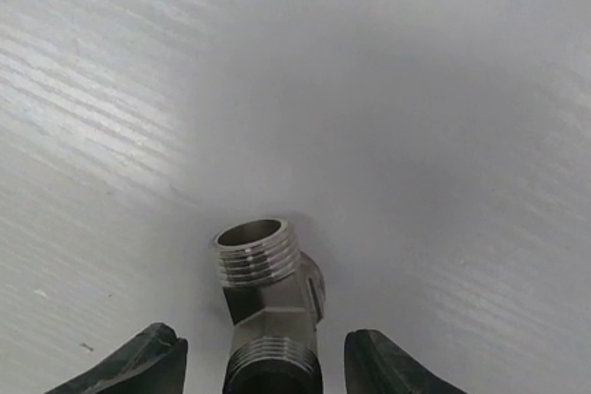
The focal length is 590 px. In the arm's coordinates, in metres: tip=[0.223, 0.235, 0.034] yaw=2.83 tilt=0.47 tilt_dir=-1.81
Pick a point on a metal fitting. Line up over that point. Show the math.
Metal fitting: pixel (270, 276)
Where the gripper would land: (262, 333)
Error right in the image ≈ 0.002 m
Error up in the image ≈ 0.021 m
Image right, in the arm's axes = (cos(yaw), sin(yaw)) = (cos(2.83), sin(2.83)) = (-0.952, 0.307)
Image up, in the arm's axes = (-sin(yaw), cos(yaw)) = (-0.307, -0.952)
Move = error right × image right + error up × image up = 0.002 × (-0.952, 0.307) + 0.021 × (-0.307, -0.952) = (-0.008, -0.019) m
Target = tip + move = (0.223, 0.235) + (-0.008, -0.019) = (0.215, 0.216) m
Distance to move = √((-0.008)² + (-0.019)²) = 0.021 m
Lined up before the move (within 0.02 m)? 0.021 ≥ 0.02, so no
